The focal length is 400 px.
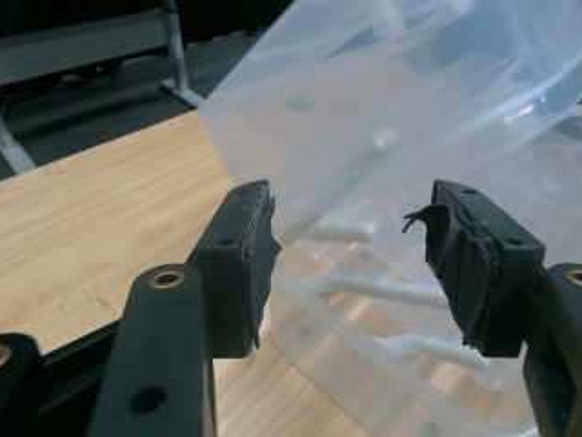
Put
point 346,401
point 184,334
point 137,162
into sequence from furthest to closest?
point 137,162, point 346,401, point 184,334

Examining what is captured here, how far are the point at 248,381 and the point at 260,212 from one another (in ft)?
0.762

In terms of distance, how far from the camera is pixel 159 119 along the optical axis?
1.836 metres

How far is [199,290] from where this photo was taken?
72 millimetres

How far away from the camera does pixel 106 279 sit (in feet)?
1.185

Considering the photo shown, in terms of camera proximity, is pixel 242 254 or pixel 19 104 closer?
pixel 242 254

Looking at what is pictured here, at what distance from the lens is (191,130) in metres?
0.551

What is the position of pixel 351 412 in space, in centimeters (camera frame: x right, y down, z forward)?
(4.4, 13.9, 27.9)

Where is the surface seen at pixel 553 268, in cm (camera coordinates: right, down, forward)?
(5.0, 1.0, 7.1)

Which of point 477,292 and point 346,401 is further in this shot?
point 346,401

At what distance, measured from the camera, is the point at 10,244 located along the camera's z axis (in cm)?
38.8

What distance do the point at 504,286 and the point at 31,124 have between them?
6.772 feet

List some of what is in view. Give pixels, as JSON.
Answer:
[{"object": "tilted lid", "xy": [444, 117]}]

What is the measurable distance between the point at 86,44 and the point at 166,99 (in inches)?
16.85

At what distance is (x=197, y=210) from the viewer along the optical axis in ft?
1.418

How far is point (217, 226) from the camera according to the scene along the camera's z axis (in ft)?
0.294

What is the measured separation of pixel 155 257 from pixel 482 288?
34.5 cm

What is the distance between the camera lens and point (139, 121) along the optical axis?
5.945ft
